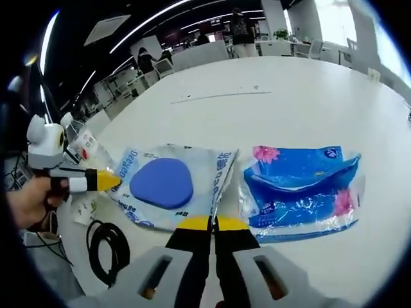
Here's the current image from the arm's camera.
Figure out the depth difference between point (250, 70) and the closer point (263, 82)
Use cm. 10.1 cm
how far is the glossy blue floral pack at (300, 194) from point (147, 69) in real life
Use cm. 373.4 cm
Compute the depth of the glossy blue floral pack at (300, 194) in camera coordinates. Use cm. 10.4 cm
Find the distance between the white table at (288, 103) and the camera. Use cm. 22.8 cm
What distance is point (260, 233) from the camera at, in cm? 10.3 cm
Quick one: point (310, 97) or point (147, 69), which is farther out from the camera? point (147, 69)
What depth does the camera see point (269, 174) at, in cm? 14.1 cm
